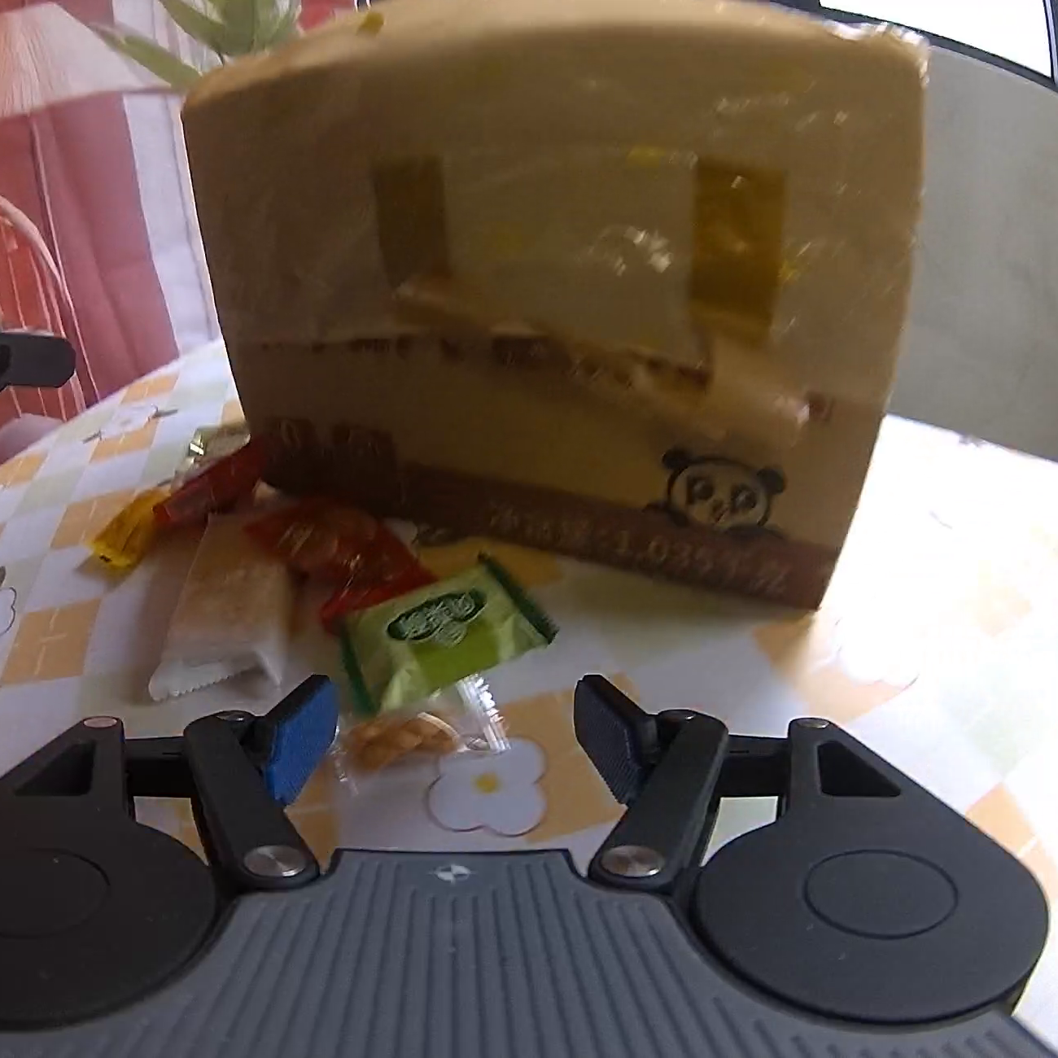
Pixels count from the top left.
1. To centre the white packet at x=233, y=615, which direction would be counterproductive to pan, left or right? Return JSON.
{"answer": "right"}
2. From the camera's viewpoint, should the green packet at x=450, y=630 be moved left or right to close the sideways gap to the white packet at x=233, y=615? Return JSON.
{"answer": "left"}
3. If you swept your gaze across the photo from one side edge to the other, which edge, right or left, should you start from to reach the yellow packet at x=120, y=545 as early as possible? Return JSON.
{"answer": "left"}
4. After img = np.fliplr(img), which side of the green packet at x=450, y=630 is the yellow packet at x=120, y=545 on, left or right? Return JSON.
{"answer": "right"}
